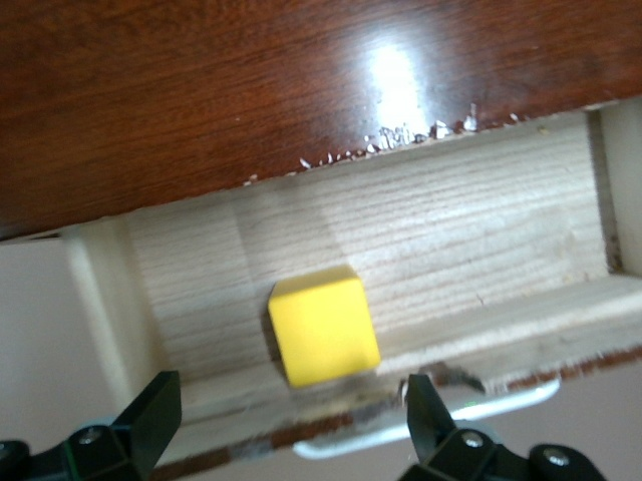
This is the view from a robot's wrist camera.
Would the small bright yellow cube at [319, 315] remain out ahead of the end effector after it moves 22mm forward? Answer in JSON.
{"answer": true}

